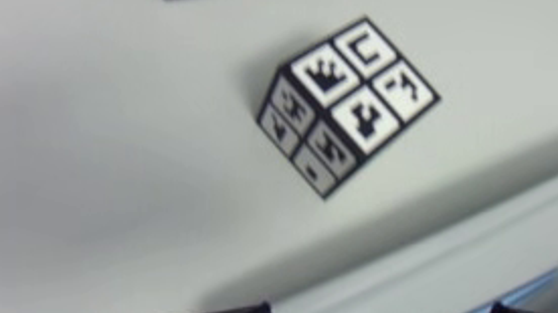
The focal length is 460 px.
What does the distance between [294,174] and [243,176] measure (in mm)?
28

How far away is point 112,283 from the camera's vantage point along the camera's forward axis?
0.691 feet

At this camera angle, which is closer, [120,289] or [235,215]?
[120,289]

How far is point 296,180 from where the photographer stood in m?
0.250

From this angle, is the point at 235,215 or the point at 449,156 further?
the point at 449,156

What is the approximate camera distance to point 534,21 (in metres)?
0.357

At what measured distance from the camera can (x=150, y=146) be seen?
0.240m

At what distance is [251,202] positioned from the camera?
0.240 metres

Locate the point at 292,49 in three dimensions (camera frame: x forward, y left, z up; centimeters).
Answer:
(28.2, -0.7, 6.6)

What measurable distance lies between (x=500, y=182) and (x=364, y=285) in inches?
5.72

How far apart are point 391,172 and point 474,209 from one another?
60mm

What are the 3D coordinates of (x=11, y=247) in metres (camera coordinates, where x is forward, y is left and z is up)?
(0.205, 0.141, -0.041)

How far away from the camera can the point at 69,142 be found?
0.231 metres

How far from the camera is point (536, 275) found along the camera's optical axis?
0.258 metres

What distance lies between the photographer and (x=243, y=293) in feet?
0.727

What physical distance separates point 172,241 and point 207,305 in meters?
0.036

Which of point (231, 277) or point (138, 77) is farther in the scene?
point (138, 77)

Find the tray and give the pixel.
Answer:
(526,221)
